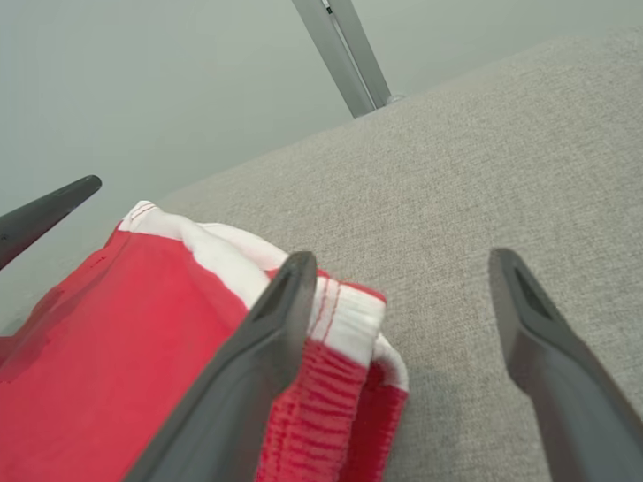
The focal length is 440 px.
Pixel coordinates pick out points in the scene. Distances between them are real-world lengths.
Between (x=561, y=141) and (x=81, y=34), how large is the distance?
2.335ft

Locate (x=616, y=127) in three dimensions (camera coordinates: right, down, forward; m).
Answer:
(0.143, -0.055, 0.192)

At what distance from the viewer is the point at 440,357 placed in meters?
0.16

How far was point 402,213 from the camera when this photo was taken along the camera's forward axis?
0.22m

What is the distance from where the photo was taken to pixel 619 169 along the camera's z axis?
174mm

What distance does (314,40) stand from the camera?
0.64 metres

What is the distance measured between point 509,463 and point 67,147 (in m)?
0.87

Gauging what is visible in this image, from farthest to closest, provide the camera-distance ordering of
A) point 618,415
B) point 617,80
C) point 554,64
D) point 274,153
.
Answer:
point 274,153 → point 554,64 → point 617,80 → point 618,415

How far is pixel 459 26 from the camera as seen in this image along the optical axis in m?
0.59

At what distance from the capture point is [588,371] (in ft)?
0.22

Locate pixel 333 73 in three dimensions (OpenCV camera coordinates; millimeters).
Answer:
(19, -257, 665)

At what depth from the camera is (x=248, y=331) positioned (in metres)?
0.09

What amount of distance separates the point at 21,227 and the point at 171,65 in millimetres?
488

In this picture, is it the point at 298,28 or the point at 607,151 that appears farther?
the point at 298,28

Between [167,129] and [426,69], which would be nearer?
[426,69]

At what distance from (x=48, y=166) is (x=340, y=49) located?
1.860ft

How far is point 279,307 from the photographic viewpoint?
9.1cm

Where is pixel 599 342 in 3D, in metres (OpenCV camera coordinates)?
(0.090, 0.033, 0.131)

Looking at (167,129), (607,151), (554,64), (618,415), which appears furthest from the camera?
(167,129)

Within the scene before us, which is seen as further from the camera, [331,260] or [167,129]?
[167,129]

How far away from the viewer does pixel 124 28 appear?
0.66 m

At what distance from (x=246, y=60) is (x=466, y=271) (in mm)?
594

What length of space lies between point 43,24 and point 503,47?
671 millimetres
